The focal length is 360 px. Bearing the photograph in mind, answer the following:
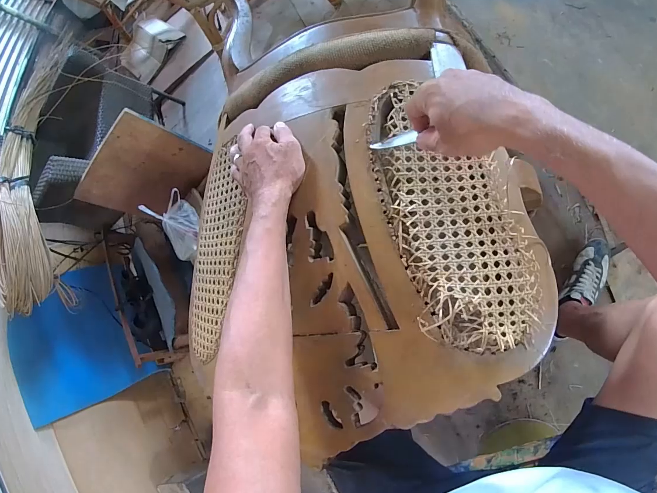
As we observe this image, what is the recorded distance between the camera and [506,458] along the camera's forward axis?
479mm

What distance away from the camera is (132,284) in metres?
1.204

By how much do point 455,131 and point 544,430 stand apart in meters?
0.763

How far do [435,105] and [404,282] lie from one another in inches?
7.85

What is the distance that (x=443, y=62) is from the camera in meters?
0.471

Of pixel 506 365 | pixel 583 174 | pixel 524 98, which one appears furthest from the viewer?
pixel 506 365

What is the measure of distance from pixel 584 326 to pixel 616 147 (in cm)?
49.3

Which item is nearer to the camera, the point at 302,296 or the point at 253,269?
the point at 253,269

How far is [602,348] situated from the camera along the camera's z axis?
0.437 meters

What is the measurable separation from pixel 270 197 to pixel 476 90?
0.844ft

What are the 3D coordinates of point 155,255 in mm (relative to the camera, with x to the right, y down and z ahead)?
(-685, 26, 1297)

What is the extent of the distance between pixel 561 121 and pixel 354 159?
274 millimetres

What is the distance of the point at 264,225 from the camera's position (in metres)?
0.395

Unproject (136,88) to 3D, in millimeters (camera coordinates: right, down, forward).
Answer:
(-797, -629, 1198)

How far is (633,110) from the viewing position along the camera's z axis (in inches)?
27.12

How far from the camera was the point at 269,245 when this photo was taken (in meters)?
0.383

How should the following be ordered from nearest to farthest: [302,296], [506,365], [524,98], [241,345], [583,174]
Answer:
1. [583,174]
2. [524,98]
3. [241,345]
4. [506,365]
5. [302,296]

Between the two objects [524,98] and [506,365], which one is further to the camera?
[506,365]

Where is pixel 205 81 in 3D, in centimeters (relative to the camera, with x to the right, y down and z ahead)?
(-56.0, -70.8, 138.5)

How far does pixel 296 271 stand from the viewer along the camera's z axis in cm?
44.9

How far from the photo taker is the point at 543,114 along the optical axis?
0.211 metres

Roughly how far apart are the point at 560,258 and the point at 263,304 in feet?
2.684

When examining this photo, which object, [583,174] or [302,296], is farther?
[302,296]
